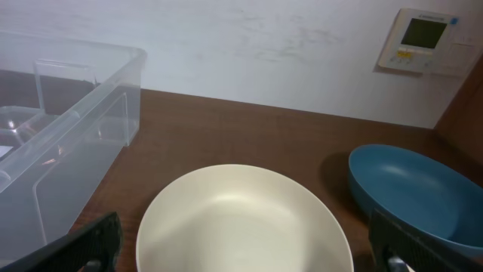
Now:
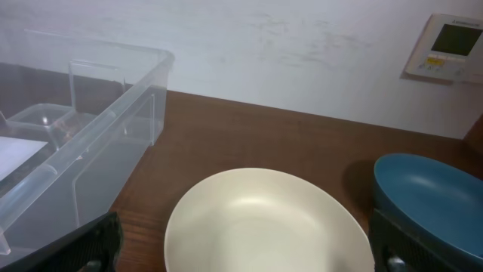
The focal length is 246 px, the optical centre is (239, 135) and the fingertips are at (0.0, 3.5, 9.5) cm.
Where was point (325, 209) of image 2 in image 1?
[302, 203]
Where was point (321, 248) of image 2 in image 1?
[299, 241]
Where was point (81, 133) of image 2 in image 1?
[40, 134]
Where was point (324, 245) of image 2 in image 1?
[302, 239]
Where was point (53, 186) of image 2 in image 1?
[6, 192]
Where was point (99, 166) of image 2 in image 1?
[66, 169]
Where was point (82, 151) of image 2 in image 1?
[41, 154]
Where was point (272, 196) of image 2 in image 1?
[250, 191]
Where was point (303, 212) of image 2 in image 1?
[280, 207]
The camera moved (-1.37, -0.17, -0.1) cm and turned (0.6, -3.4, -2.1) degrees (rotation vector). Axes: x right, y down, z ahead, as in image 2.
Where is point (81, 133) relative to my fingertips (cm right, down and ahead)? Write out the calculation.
Match in image 1: (40, 134)
Lens distortion: small
Corrected for the turn = (40, 134) rotated by (-0.6, 3.4, 2.1) degrees = (63, 130)
Disparity in x = 63 - 81 = -18 px
Pixels from centre = 63 - 239 = -176 px
Depth = (focal length * move right - pixels from centre * move ahead) / disparity = (246 * (-1.37) - (-176) * (-0.1)) / (-18) = (-337.02 - 17.6) / (-18) = -354.62 / (-18) = 19.7 cm
Right of the camera: about -12.8 cm
Down from the camera: about -0.2 cm
Offset = (right, down, depth) - fingertips = (-12.8, -0.2, 19.7) - (0.0, 3.5, 9.5) = (-12.8, -3.7, 10.2) cm
Between the fingers? no
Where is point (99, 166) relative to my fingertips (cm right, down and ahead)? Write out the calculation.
Match in image 1: (66, 169)
Lens distortion: small, but the shift is too small to rely on once the turn is undone
Estimated depth: about 23.9 cm
Right of the camera = (x - centre x) * depth / focal length = (99 - 239) * 23.9 / 246 = -13.6 cm
Down from the camera = (y - centre y) * depth / focal length = (166 - 135) * 23.9 / 246 = 3.0 cm
Offset = (right, down, depth) - fingertips = (-13.6, 3.0, 23.9) - (0.0, 3.5, 9.5) = (-13.6, -0.5, 14.4) cm
Between the fingers? no
